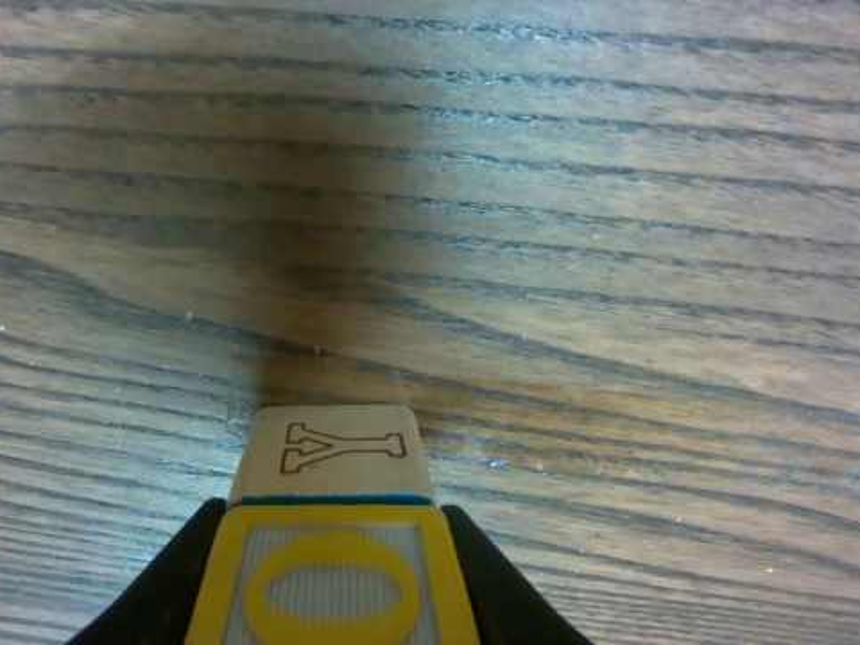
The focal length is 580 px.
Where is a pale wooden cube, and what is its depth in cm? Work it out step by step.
Position in the image: (330, 454)
Opposite edges: (244, 454), (423, 454)
Span in pixels = 423 - 244 = 179 px
Actual span ≈ 2.8 cm
Distance = focal length * actual span / span in pixels = 580 * 2.8 / 179 = 9.1 cm
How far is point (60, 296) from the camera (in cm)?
10.5
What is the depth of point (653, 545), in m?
0.121
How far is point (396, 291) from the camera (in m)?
0.106
